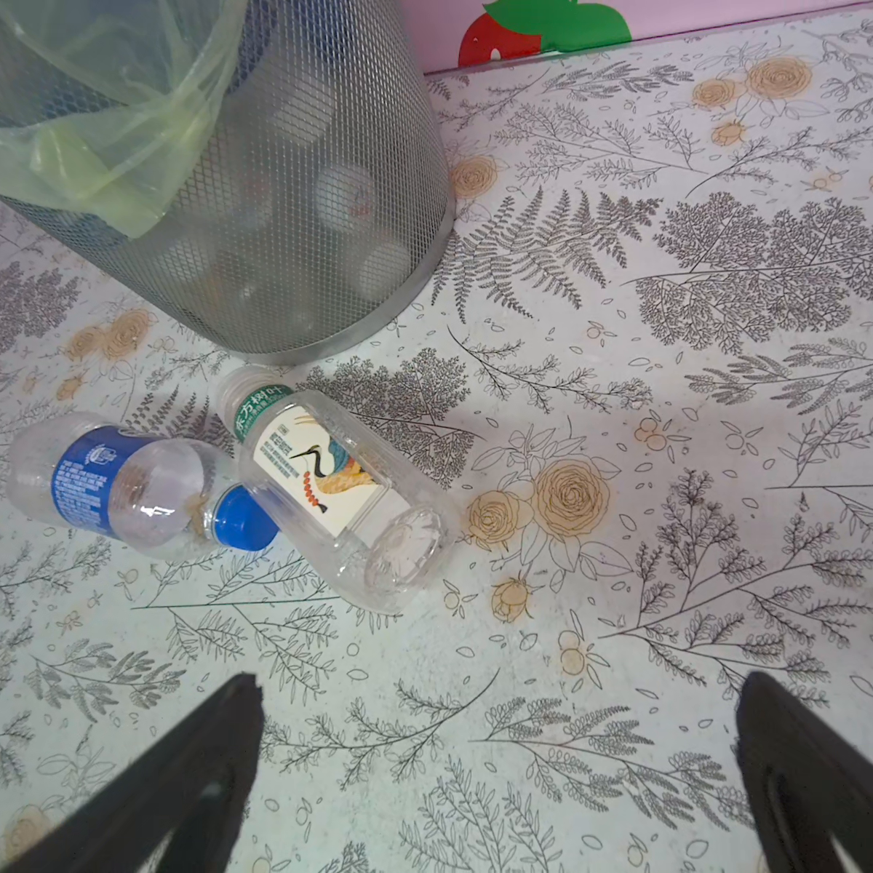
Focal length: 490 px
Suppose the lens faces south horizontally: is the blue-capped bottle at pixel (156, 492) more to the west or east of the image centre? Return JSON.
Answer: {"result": "east"}
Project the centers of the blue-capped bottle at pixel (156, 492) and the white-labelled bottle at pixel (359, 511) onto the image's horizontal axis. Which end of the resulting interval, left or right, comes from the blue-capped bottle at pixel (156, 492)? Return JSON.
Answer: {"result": "left"}
